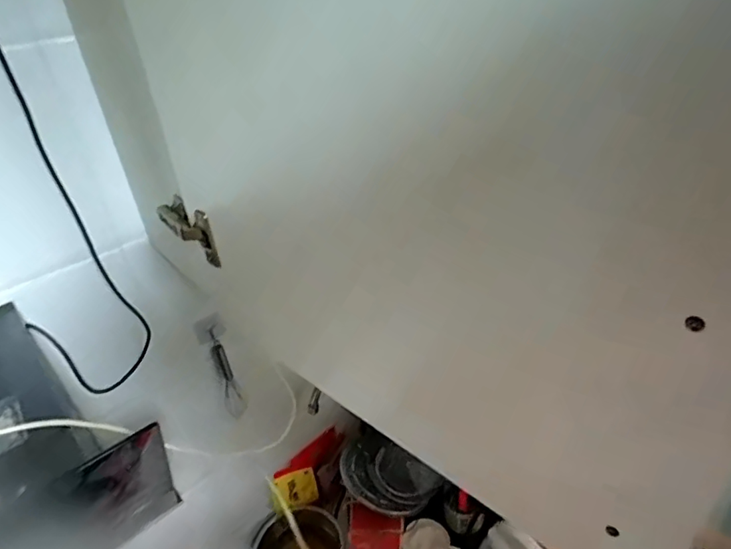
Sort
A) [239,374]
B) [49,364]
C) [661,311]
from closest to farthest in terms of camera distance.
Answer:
[661,311] → [49,364] → [239,374]

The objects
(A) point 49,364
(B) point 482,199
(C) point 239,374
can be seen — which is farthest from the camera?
(C) point 239,374

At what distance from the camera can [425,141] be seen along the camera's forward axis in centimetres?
41.6

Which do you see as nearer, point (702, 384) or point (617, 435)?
point (702, 384)

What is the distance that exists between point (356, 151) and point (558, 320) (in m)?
0.306

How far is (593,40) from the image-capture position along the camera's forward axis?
0.205 m

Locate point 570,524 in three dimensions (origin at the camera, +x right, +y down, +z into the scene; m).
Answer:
(0.288, 0.350, 0.696)

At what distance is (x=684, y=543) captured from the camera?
0.631m

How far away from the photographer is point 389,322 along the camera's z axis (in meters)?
0.681

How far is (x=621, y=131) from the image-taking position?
31.5 cm

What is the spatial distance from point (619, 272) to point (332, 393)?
0.444 meters

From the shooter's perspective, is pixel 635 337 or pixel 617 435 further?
pixel 617 435

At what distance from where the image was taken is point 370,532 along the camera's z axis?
112.2 cm

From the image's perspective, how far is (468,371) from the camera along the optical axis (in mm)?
678

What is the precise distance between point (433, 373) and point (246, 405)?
0.519m

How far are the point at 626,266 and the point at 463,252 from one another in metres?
0.161

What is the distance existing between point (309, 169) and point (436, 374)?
1.132 ft

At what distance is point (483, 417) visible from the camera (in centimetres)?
69.9

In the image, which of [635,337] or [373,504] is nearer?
[635,337]

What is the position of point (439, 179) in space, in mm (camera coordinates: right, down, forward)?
(69, -89, 465)

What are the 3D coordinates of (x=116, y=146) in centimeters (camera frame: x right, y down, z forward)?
(-35.9, -18.4, 71.5)

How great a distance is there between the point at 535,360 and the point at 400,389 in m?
0.199

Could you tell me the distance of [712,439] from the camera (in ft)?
1.896
